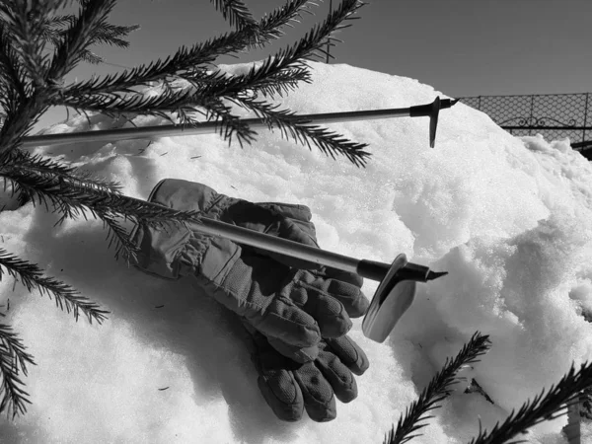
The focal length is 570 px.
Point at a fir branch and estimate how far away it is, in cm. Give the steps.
Position in the image: (307, 131)
Opposite edges: (236, 100), (365, 159)
Size in the image = sqrt((365 - 236)^2 + (159 - 100)^2) = 142 px
True size ≈ 15.0 cm
Depth = focal length * true size / size in the image = 570 * 15.0 / 142 = 60.2 cm
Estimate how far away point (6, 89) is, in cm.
56.7
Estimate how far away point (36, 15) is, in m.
0.454
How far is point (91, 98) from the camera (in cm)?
55.4
